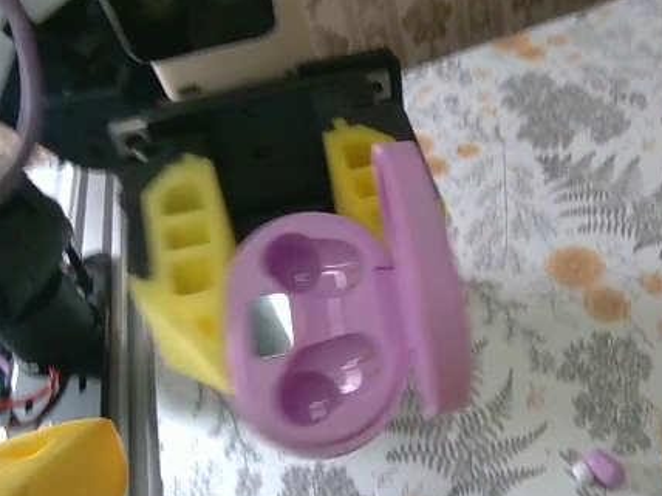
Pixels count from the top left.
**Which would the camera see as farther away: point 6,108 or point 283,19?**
point 6,108

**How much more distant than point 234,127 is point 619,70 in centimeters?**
41.2 centimeters

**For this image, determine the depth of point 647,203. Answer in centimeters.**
46.3 centimeters

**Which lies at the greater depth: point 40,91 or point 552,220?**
point 552,220

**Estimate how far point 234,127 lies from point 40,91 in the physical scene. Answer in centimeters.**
12.9 centimeters

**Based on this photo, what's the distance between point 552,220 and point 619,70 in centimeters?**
24.0 centimeters

